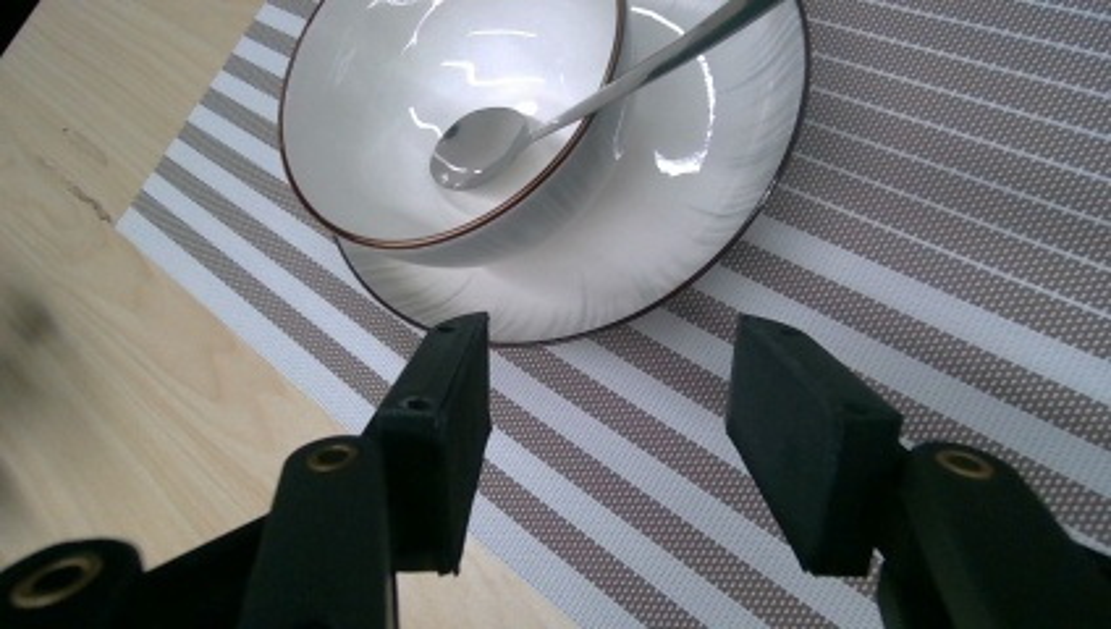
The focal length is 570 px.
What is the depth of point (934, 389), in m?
0.17
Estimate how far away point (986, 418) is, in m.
0.16
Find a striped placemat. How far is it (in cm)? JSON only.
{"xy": [923, 250], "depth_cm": 17.7}
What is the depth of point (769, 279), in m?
0.19
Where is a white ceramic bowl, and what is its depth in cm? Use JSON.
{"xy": [402, 61], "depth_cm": 20.0}
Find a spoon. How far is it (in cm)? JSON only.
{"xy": [480, 145], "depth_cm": 20.1}
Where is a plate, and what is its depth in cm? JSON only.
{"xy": [708, 127], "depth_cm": 20.2}
